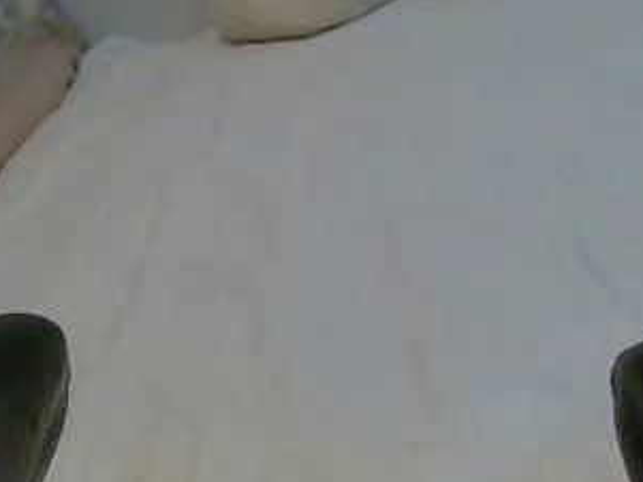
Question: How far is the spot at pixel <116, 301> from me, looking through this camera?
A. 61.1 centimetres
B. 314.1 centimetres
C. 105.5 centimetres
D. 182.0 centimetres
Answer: A

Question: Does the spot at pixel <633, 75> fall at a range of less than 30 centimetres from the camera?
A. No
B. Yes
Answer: A

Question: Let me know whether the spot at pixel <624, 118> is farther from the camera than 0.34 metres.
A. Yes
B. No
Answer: A

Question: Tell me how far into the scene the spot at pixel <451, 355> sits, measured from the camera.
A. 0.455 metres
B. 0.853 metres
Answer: A

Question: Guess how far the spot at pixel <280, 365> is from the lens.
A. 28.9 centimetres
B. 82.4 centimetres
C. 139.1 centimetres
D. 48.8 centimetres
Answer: D

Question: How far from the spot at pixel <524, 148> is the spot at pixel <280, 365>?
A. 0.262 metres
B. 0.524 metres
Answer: A

